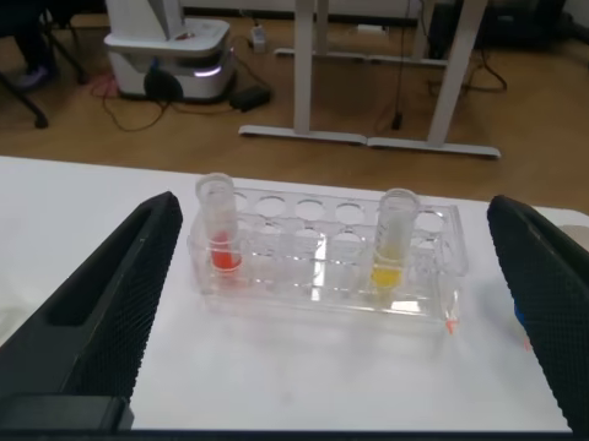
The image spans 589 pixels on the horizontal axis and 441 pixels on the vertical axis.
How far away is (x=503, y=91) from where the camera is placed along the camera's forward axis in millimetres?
2218

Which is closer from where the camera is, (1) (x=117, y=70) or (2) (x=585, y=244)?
(2) (x=585, y=244)

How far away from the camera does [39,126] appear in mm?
1923

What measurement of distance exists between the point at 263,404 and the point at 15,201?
400 millimetres

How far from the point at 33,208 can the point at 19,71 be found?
7.910 ft

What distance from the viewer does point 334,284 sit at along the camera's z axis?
0.381 m

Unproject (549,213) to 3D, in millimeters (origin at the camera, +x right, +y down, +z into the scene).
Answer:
(306, -8, 468)

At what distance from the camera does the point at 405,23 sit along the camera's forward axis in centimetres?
297.4

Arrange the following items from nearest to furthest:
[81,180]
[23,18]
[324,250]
[324,250]
[81,180]
[23,18]

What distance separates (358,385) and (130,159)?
1654mm

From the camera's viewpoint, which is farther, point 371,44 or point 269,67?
point 371,44

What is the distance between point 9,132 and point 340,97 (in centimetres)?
163.5

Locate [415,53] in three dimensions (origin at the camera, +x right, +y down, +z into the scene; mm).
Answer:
(746, -1030, 2437)

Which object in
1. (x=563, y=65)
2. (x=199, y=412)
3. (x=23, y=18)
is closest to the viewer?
(x=199, y=412)

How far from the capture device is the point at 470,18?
1396 mm

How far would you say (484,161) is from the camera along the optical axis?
1745 mm

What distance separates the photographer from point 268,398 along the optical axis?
1.053 ft

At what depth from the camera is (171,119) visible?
1986 millimetres

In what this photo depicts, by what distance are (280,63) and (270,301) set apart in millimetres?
2313

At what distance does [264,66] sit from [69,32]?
1503 mm

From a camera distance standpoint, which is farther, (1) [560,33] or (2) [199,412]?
(1) [560,33]

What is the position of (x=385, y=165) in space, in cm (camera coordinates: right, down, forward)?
(39.6, -23.5, 171.7)

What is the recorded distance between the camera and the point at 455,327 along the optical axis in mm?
364
